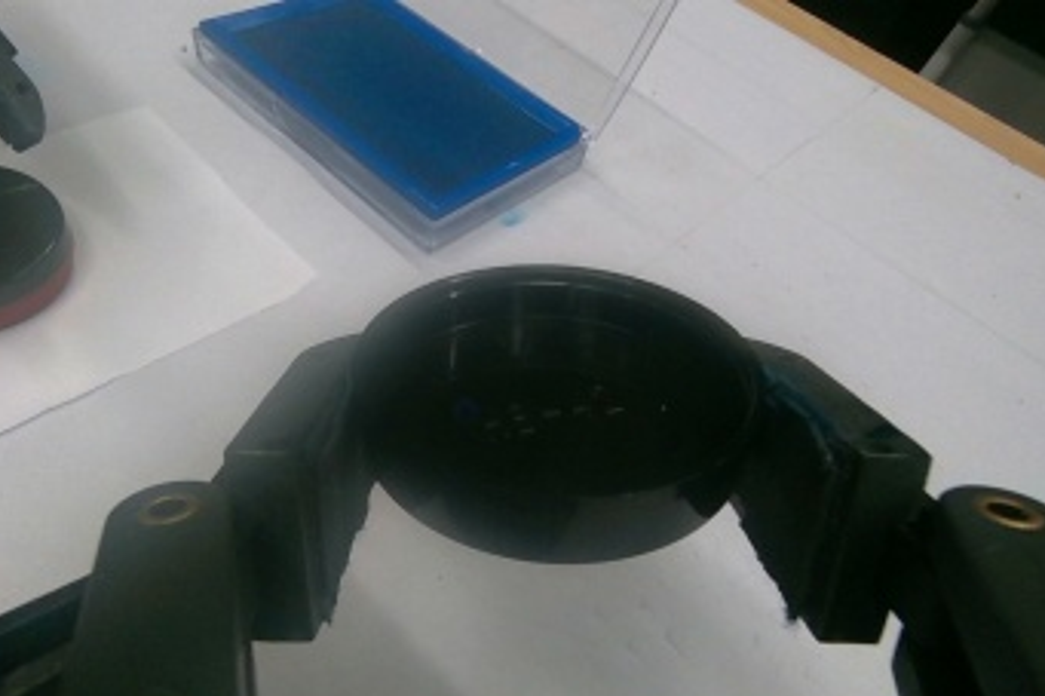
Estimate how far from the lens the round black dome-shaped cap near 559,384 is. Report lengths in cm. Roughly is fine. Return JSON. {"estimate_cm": 11}
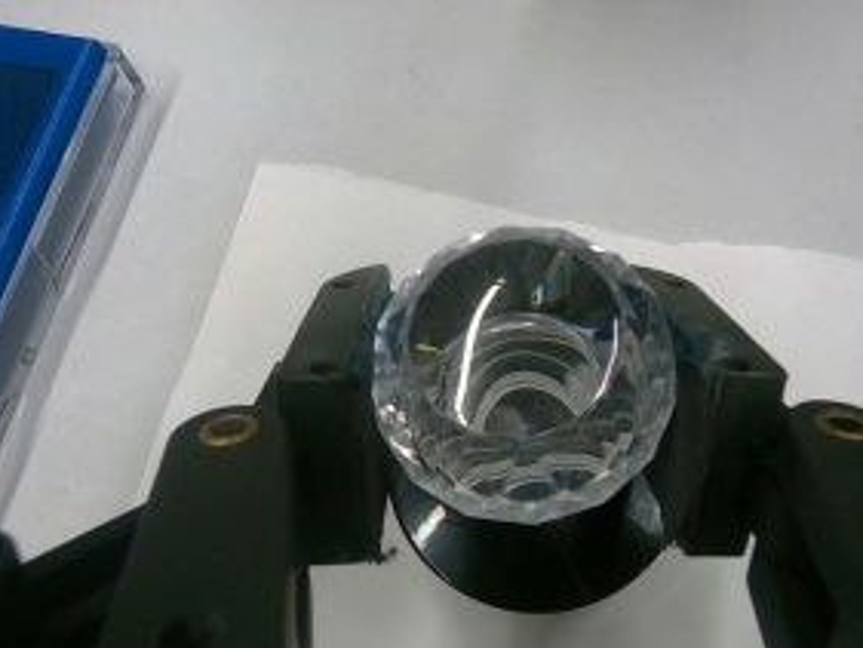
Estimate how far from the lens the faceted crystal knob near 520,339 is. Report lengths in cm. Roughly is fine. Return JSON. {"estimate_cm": 10}
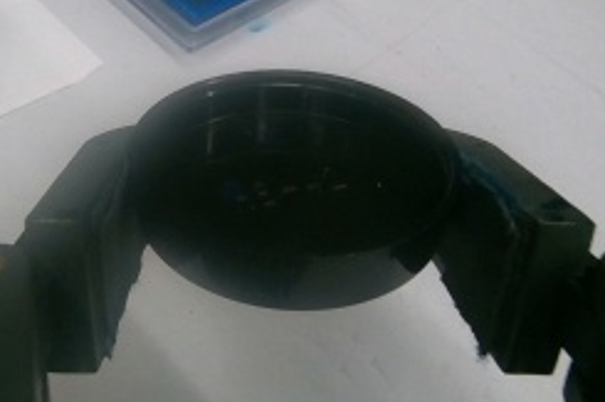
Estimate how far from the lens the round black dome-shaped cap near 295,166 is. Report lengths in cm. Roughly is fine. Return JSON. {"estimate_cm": 11}
